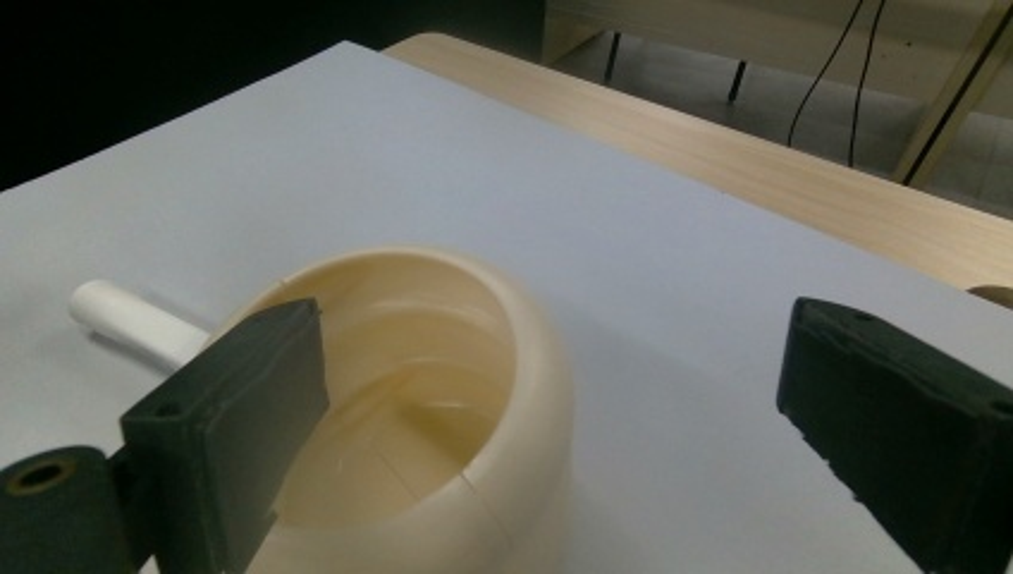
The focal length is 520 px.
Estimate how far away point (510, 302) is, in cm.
13.6
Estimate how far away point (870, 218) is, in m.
0.32
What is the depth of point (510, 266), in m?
0.28
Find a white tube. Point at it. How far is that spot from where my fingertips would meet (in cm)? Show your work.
Where the fingertips would meet: pixel (546, 316), depth ≈ 11.2 cm
White tube: pixel (111, 309), depth ≈ 25.1 cm
Ahead = object depth − fingertip depth = 25.1 − 11.2 = 13.9 cm
Right of the fingertips ≈ -20.1 cm
Down from the fingertips ≈ 0.5 cm
Straight-line distance = √(ahead² + right² + down²) = √(13.9² + (-20.1)² + 0.5²) = 24.4 cm
